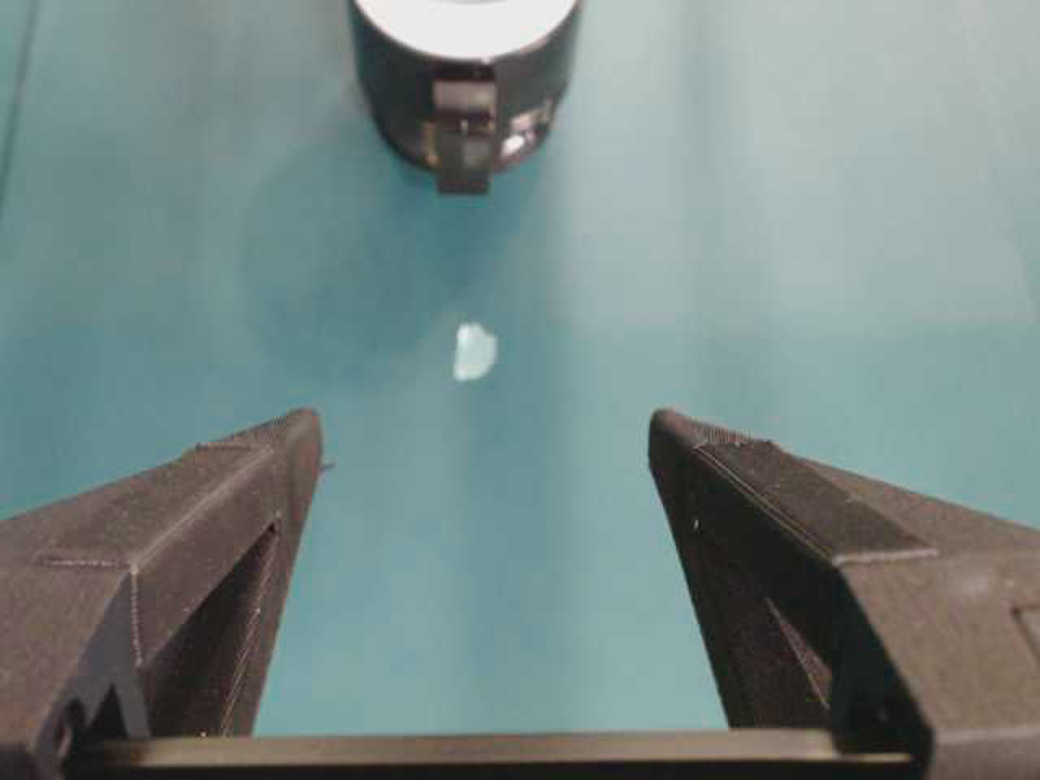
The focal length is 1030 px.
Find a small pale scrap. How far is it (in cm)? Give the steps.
Location: (475, 345)
Opposite edges: (475, 324), (475, 379)
Size in the image = 379 - 324 = 55 px
Actual size ~ 1.8 cm
Depth = focal length * actual size / size in the image = 1030 * 1.8 / 55 = 33.7 cm
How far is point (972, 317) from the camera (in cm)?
33.0
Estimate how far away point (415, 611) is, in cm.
29.2
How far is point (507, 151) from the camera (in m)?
0.328
